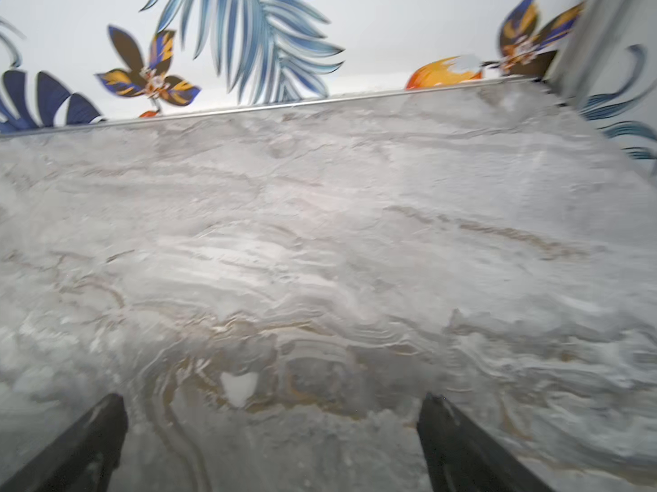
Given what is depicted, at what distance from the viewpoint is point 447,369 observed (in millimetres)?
176

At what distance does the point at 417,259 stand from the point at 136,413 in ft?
0.639

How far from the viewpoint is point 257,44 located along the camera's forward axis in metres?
0.359

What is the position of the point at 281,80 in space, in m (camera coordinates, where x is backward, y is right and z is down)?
(-0.395, -0.065, -0.207)

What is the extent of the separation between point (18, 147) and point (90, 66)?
136 mm

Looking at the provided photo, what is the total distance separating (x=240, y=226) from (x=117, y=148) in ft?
0.696

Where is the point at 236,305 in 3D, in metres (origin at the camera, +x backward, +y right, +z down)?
(-0.194, -0.062, 0.037)

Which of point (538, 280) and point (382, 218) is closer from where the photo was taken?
point (538, 280)

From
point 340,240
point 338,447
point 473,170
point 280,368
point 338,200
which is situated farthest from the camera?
point 473,170

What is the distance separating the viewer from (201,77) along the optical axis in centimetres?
37.7

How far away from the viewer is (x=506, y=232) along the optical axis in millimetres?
240

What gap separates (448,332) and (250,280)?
4.98 inches

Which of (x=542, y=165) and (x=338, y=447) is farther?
(x=542, y=165)

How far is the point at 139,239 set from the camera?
0.228 metres

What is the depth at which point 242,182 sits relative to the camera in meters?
0.274

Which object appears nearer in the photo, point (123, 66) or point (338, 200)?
point (338, 200)

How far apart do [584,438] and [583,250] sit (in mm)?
117

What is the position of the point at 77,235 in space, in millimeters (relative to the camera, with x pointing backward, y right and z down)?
(-229, -219, -8)

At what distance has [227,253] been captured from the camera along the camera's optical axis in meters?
0.221

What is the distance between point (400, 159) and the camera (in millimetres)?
296

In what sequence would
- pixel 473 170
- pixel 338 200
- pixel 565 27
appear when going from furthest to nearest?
pixel 565 27, pixel 473 170, pixel 338 200

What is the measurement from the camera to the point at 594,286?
0.214 meters

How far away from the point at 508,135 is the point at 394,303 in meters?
0.221
